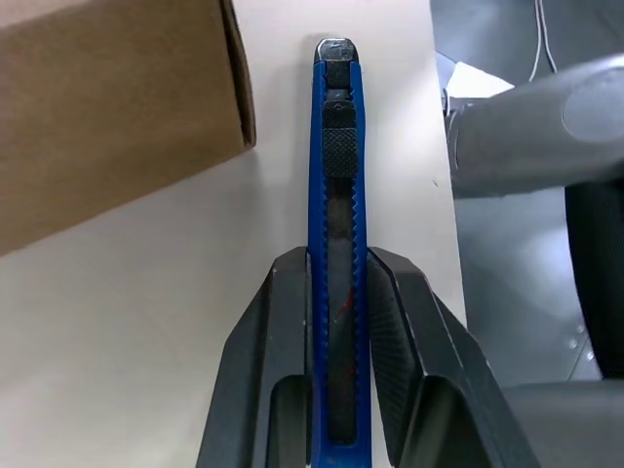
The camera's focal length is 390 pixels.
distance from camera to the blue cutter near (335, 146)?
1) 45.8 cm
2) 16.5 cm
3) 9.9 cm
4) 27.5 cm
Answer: 3)
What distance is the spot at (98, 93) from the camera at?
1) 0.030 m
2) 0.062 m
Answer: 2)
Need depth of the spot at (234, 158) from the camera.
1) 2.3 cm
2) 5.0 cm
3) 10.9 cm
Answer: 3)
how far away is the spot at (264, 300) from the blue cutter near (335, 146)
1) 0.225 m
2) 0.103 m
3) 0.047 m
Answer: 3)
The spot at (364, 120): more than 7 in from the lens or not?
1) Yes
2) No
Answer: 2)
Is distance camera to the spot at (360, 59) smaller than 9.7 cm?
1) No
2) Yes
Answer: 1)
